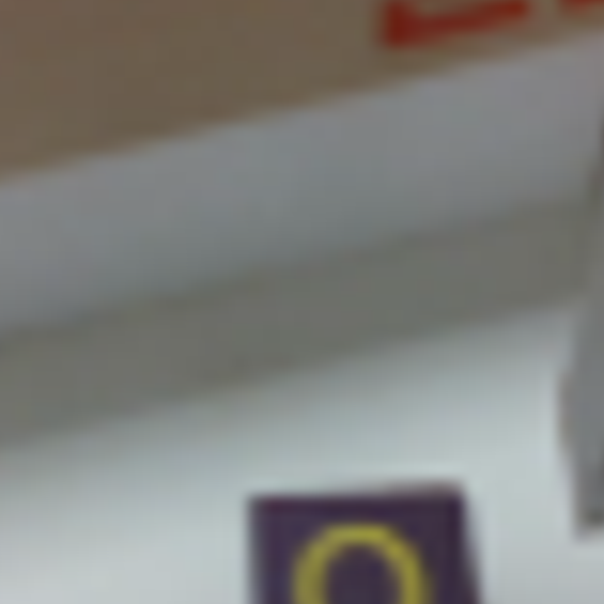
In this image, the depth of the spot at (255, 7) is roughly 23.0 cm.
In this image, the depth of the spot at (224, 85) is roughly 23.8 cm.
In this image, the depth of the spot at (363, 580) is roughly 23.6 cm.
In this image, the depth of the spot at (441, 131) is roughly 29.5 cm.
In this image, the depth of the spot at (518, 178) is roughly 31.3 cm.
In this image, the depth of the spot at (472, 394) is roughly 30.1 cm.
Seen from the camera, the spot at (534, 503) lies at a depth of 28.7 cm.
